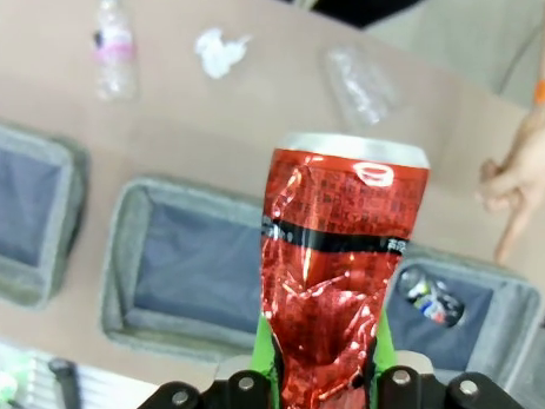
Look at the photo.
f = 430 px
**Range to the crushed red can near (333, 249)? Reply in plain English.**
The picture puts the crushed red can near (333, 249) at a depth of 11.0 cm.

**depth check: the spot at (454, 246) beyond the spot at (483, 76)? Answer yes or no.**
no

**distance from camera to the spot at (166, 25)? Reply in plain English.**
From the lens, the spot at (166, 25) is about 55.4 cm away.

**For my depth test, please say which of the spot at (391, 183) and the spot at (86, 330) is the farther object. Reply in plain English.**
Of the pair the spot at (391, 183) and the spot at (86, 330), the one farther out is the spot at (86, 330).

